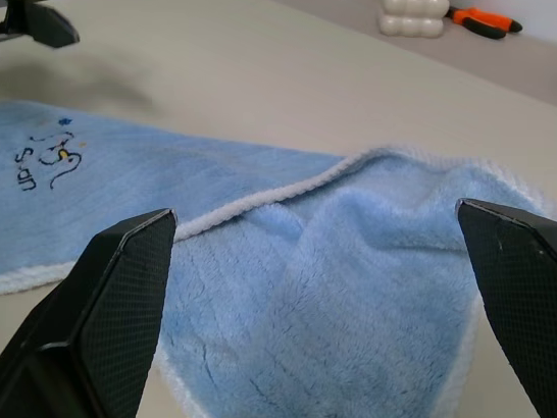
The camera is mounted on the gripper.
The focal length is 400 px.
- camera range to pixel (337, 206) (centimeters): 24
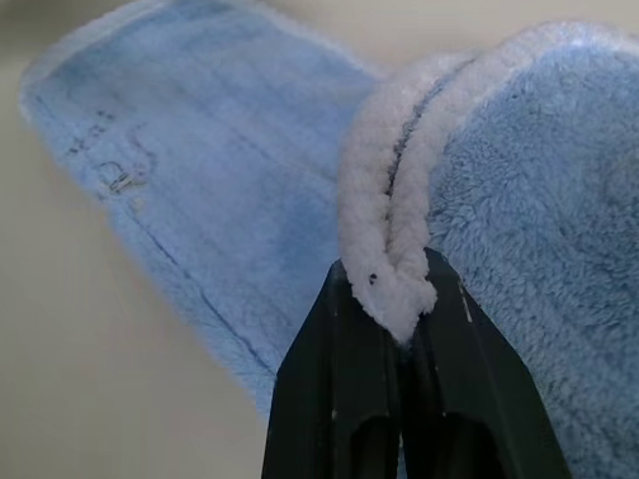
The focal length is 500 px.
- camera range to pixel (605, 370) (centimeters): 9
